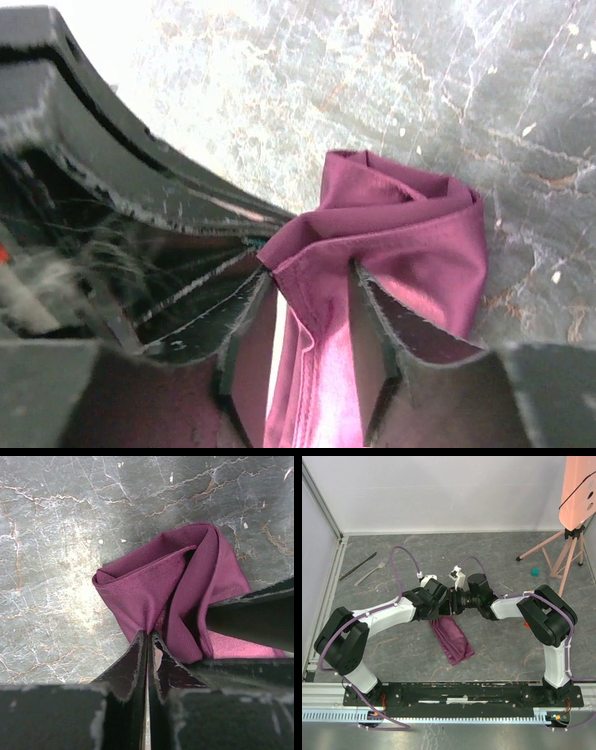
Need the closer of the napkin at x=408, y=224 and the point at x=149, y=117 to the camera. -> the napkin at x=408, y=224
Estimate how far the napkin at x=408, y=224 lies from the point at x=75, y=294 in the physical scene. In centimeters, please. -> roughly 10.1 centimetres
Give me the range from the camera to the point at x=262, y=421. In centimeters, please. -> roughly 9.5 centimetres
What's the distance to the point at x=75, y=294 from the camera position? In centimeters, please. -> roughly 9.5 centimetres
Is the distance from the camera to the point at x=244, y=233 smaller than the distance from the camera to the point at x=85, y=94? (yes/no) -> no
